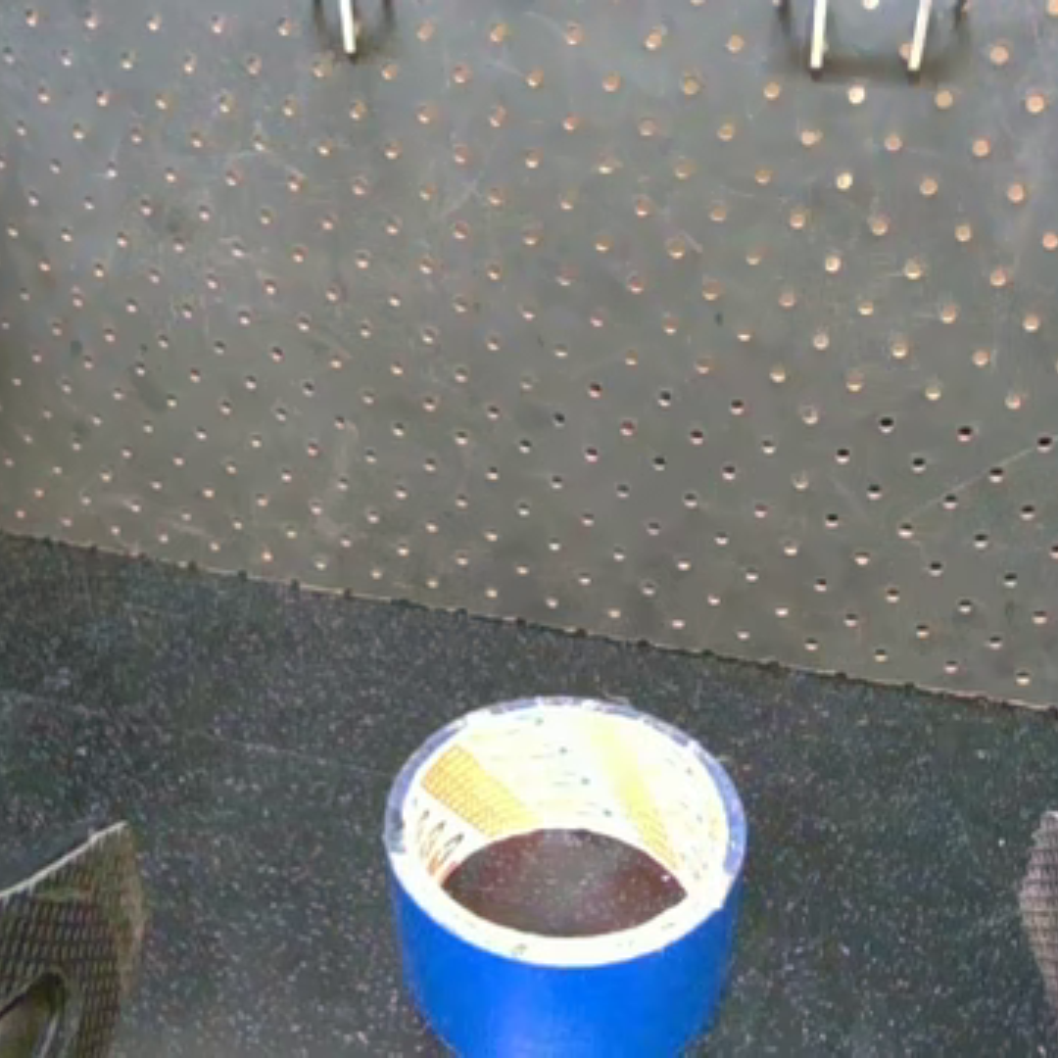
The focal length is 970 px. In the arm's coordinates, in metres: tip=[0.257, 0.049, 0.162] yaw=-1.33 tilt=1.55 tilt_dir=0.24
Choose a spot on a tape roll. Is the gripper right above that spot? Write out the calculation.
Tape roll: at (565, 886)
Spot straight below the gripper: below the picture
Offset right in the picture: about -0.004 m
Offset up in the picture: about 0.126 m
Picture right, in the arm's axes = (cos(yaw), sin(yaw)) = (cos(-1.33), sin(-1.33)) = (0.238, -0.971)
Picture up, in the arm's axes = (-sin(yaw), cos(yaw)) = (0.971, 0.238)
Move = offset right * picture right + offset up * picture up = -0.004 * (0.238, -0.971) + 0.126 * (0.971, 0.238) = (0.121, 0.034) m
New position = tip + move = (0.257, 0.049) + (0.121, 0.034) = (0.378, 0.083) m
Distance to move = sqrt(0.121^2 + 0.034^2) = 0.126 m
Lined up (within 0.02 m)? 0.126 >= 0.02, so no
